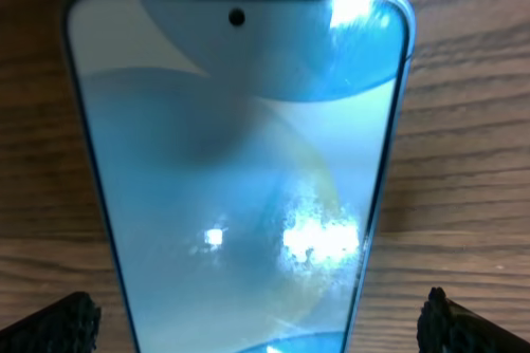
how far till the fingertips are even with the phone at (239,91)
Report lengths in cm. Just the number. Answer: 0.9
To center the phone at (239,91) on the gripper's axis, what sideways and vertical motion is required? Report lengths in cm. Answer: 0.4 to the left and 5.8 up
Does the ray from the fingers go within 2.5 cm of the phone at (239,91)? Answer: Nope
